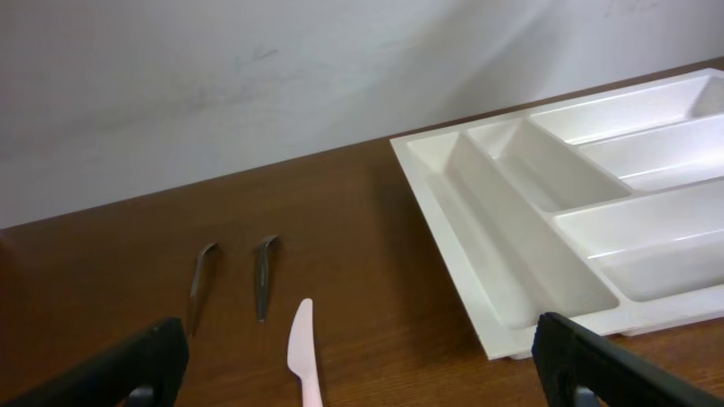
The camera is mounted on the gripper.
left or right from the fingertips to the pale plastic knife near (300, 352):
Left
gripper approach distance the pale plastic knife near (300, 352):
0.139 m
